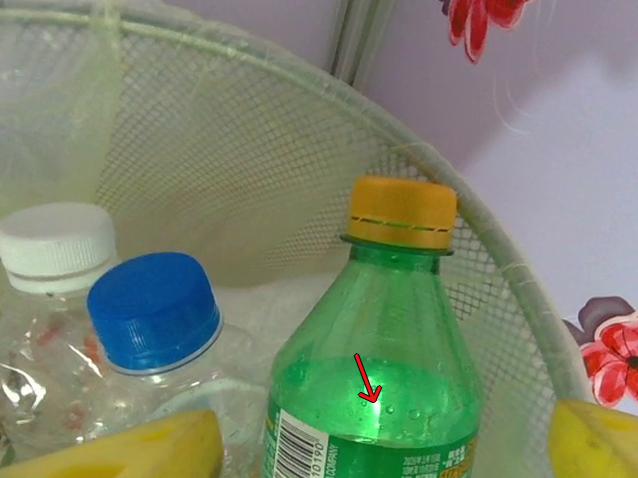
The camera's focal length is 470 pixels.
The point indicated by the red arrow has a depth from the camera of 11 cm.
